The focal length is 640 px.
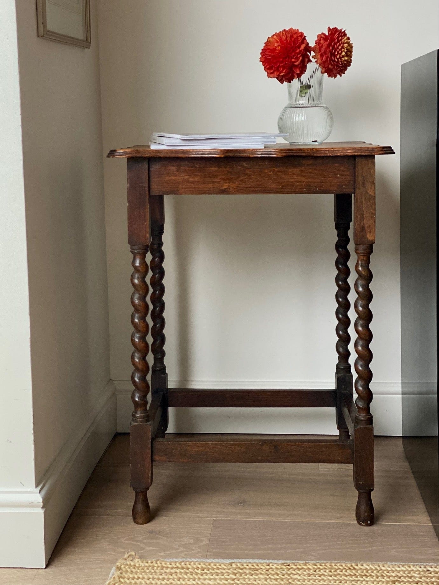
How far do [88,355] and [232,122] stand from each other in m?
0.75

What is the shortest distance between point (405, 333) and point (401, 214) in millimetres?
327

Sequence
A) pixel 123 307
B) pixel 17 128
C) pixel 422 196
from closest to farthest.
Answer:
pixel 17 128
pixel 422 196
pixel 123 307

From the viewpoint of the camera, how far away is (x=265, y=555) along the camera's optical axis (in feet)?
4.12

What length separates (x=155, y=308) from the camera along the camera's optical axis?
1672mm

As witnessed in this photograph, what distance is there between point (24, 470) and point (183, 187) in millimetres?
637

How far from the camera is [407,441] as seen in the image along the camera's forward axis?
1701mm

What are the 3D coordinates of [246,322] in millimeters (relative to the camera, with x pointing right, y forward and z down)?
(78, 1846, 86)

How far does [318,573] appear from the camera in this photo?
1.18m

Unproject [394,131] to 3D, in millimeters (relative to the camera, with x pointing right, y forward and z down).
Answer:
(481, 1749, -442)

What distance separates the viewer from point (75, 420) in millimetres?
1532

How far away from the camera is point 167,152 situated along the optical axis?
127 cm

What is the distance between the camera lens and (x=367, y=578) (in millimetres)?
1165

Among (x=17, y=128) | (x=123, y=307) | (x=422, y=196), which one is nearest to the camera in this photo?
(x=17, y=128)

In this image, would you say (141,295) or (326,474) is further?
(326,474)

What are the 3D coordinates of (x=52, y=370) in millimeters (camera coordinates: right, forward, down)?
(-353, 1348, 165)

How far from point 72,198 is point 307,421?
0.92 meters

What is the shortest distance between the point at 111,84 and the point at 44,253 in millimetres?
709

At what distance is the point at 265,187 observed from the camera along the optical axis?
1.29 metres

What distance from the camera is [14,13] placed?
1137 millimetres

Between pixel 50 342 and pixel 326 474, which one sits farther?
pixel 326 474

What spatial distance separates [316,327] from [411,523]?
625 millimetres

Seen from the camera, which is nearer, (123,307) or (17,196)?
(17,196)
